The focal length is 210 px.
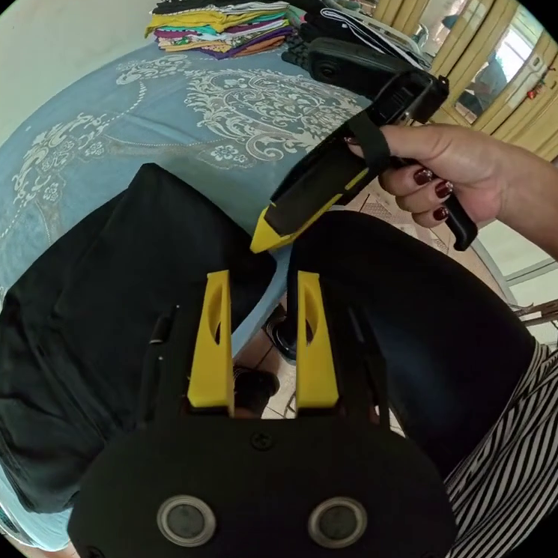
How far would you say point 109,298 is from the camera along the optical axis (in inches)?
9.75

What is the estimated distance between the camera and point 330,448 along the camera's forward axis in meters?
0.045

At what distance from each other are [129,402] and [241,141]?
1.692 ft

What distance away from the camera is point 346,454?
4.4cm

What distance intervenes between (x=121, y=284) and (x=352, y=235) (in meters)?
0.341

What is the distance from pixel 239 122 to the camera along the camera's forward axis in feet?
1.350

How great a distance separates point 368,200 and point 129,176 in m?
1.428

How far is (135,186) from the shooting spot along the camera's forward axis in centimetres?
28.4

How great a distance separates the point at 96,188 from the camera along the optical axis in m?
0.304

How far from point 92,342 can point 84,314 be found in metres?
0.047

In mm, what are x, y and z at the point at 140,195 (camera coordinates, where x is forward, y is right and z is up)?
(286, -226, 141)

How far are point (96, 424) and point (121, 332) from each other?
0.150 meters

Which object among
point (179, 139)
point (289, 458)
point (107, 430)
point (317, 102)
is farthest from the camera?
point (317, 102)

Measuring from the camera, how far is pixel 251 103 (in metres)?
0.442

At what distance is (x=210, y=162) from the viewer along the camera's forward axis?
362mm

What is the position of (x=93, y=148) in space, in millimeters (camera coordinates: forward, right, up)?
(327, -448, 326)

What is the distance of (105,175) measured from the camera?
0.315m

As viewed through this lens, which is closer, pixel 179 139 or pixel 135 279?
pixel 135 279

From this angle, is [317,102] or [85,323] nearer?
[85,323]

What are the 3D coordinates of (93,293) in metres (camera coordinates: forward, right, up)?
(0.244, -0.281, -0.021)

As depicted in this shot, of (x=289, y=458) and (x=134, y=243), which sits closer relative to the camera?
(x=289, y=458)

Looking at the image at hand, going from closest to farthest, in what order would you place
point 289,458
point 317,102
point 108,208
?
point 289,458 < point 108,208 < point 317,102

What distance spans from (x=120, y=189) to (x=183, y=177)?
0.425ft
